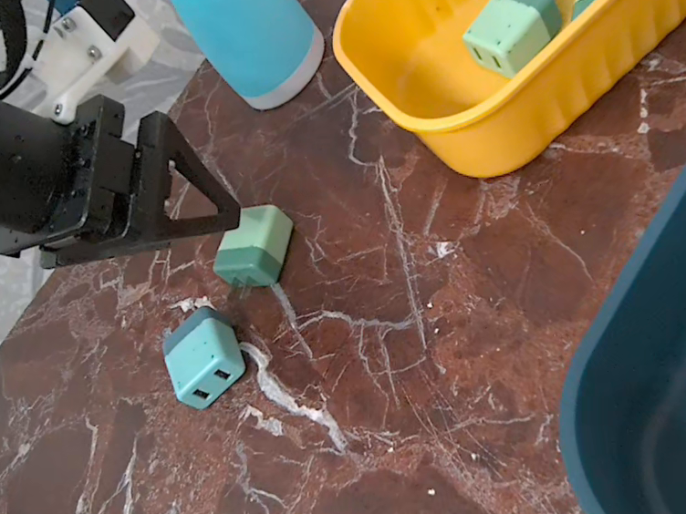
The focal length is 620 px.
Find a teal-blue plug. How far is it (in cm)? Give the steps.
Pixel: (205, 363)
Endpoints: (176, 330), (228, 387)
Span in the image = sqrt((228 - 176)^2 + (387 - 330)^2) = 77 px
True span ≈ 4.8 cm
Distance = focal length * true span / span in the image = 620 * 4.8 / 77 = 38.6 cm
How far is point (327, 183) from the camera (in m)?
0.430
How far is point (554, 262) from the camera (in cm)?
31.2
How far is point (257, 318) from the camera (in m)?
0.403
